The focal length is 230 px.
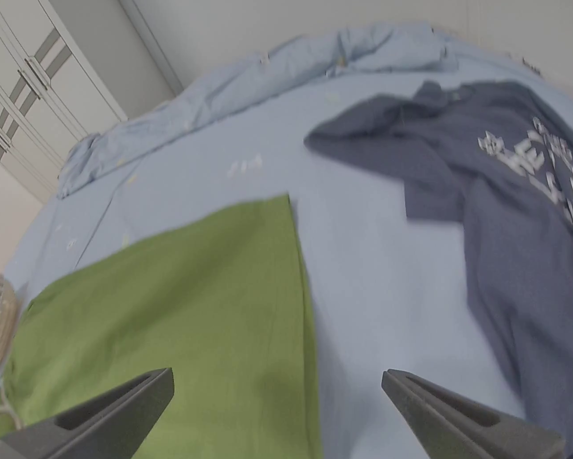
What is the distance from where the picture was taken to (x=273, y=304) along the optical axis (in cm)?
15.3

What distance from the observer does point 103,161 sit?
573 millimetres

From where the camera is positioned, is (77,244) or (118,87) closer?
(77,244)

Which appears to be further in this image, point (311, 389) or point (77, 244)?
point (77, 244)

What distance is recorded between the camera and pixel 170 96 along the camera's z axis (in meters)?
1.291

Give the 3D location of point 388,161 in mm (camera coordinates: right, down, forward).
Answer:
(102, -70, 219)

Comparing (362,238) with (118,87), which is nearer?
(362,238)

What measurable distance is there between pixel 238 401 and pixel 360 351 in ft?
0.255

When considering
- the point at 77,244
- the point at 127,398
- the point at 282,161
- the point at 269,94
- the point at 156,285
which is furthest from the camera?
the point at 269,94

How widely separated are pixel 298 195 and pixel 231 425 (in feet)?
0.655

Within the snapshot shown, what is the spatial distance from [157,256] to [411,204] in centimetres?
23.1

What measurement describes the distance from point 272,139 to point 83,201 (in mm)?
560

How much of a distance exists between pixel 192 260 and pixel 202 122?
16.01 inches

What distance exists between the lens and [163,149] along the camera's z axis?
48.5 cm

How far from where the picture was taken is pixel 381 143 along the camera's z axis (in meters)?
0.235

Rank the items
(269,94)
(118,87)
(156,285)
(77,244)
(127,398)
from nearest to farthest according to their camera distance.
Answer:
1. (127,398)
2. (156,285)
3. (77,244)
4. (269,94)
5. (118,87)

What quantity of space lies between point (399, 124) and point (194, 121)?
42.7cm

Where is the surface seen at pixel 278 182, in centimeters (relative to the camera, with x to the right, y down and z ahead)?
(-0.8, -5.3, 25.7)

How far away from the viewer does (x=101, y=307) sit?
0.178 meters

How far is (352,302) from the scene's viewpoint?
0.147 metres

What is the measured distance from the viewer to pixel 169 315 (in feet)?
0.568

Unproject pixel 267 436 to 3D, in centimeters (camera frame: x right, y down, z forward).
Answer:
(-0.8, 9.8, 8.3)

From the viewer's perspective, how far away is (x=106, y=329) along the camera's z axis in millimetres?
161
